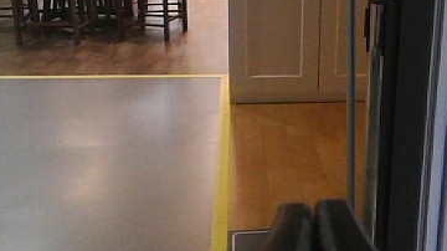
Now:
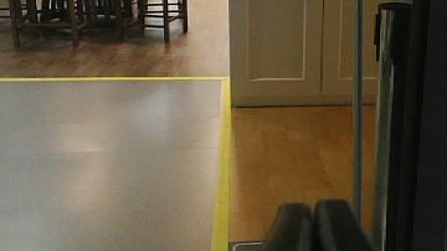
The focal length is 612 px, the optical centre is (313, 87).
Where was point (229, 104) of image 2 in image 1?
[228, 101]
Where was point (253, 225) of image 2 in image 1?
[252, 215]
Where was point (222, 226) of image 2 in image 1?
[222, 217]
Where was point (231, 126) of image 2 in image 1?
[230, 121]
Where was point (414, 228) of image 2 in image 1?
[390, 191]
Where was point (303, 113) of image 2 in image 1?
[301, 110]
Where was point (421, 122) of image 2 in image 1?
[395, 97]
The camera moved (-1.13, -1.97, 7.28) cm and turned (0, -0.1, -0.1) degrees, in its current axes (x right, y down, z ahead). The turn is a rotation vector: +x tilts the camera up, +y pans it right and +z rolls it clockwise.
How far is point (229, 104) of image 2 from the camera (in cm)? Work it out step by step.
In image 1: (228, 101)
Lens distortion: small
Corrected for the turn = (228, 101) rotated by (0, 0.1, 0.1) degrees = (229, 101)
Parallax in y = 101 - 104 = -3 px, too small to triangulate
Estimated depth ≈ 343.2 cm
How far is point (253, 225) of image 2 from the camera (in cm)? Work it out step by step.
In image 1: (252, 215)
Lens distortion: small
Corrected for the turn = (252, 215) rotated by (0, 0.1, 0.1) degrees = (253, 215)
Parallax in y = 215 - 225 = -10 px
Pixels from centre = 215 - 87 = 128 px
Depth = (focal length · move down - pixels from centre · move ahead) / parallax = (612 · (-1.97) - 128 · 7.28) / (-10) = (-1205.64 - 931.84) / (-10) = -2137.48 / (-10) = 213.7 cm
